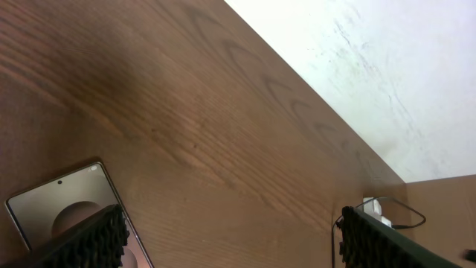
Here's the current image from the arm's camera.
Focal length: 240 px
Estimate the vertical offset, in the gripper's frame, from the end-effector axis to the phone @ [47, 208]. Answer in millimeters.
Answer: Down 81 mm
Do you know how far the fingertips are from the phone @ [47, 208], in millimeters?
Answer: About 210 mm
